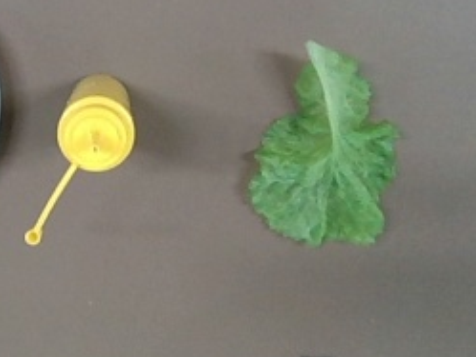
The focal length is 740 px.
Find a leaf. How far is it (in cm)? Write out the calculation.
Location: (325, 170)
Endpoints: (298, 239), (367, 82)
Size in the image = √((367 - 298)² + (239 - 82)²) = 171 px
Real size ≈ 13.8 cm
Depth = focal length × real size / size in the image = 740 × 13.8 / 171 = 59.7 cm
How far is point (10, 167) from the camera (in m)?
0.607
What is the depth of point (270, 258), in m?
0.613
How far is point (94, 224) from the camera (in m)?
0.612
